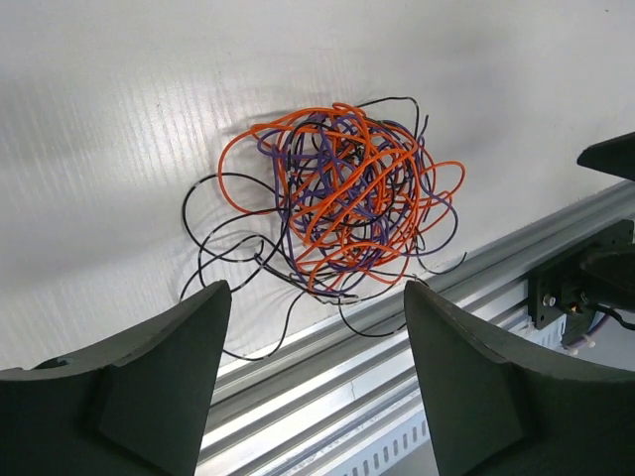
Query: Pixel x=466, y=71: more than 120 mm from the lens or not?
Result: yes
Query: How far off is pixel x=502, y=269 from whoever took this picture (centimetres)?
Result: 36.3 cm
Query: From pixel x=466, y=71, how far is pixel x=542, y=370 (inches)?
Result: 11.1 in
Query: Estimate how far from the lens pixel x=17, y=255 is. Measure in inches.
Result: 7.1 in
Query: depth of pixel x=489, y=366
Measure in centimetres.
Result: 7.3 cm
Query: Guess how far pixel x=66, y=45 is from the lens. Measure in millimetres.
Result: 171 mm
